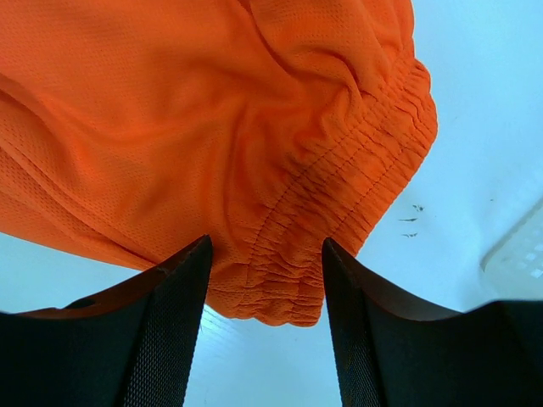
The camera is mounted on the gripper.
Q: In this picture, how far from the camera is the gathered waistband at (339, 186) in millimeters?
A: 161 millimeters
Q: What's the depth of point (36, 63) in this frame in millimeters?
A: 135 millimeters
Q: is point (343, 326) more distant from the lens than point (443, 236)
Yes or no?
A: no
